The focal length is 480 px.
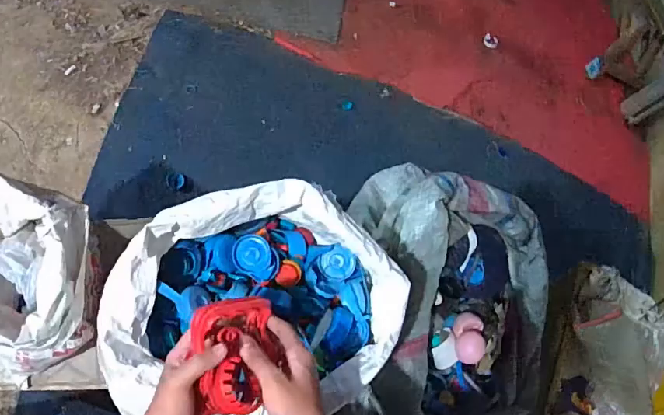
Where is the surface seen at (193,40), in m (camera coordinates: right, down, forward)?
(-0.476, -0.624, 1.624)

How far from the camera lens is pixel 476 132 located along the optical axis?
74.53 inches

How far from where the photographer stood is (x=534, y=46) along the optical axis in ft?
7.53

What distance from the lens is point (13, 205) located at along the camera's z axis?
630 mm

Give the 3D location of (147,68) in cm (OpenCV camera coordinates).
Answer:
(-61.8, -50.7, 154.0)

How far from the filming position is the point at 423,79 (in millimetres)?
1933

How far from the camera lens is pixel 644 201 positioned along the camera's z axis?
2061 mm

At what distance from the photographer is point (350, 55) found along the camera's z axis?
186.4cm

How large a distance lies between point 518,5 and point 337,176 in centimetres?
176.3

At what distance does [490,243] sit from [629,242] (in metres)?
1.12

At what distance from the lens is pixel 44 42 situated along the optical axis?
1.45 metres

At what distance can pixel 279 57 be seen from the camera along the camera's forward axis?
175.0 cm

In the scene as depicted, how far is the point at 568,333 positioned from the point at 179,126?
1.32 meters

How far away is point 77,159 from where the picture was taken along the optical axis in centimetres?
137.7

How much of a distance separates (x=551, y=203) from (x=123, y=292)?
5.977ft

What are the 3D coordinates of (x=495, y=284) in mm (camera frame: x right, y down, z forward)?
(471, 200, 1291)

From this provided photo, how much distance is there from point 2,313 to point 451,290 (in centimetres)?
81.9
